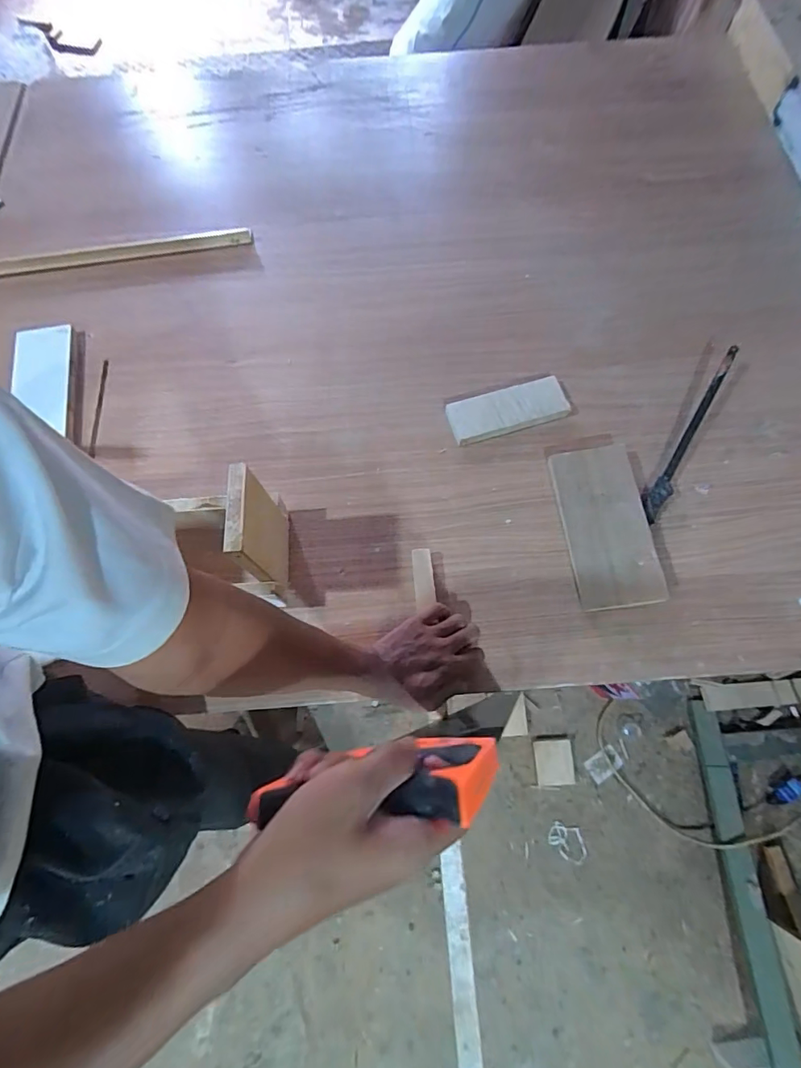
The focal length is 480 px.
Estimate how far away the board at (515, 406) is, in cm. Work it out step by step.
Edges: (449, 426), (566, 394)
Actual span ~ 17.0 cm
Span in the image = sqrt((566 - 449)**2 + (426 - 394)**2) = 121 px
Depth = focal length * actual span / span in the image = 480 * 17.0 / 121 = 67.4 cm
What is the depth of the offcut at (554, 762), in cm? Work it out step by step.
Edges: (554, 737), (554, 787)
Actual span ~ 12.6 cm
Span in the image = 787 - 737 = 50 px
Depth = focal length * actual span / span in the image = 480 * 12.6 / 50 = 121.0 cm
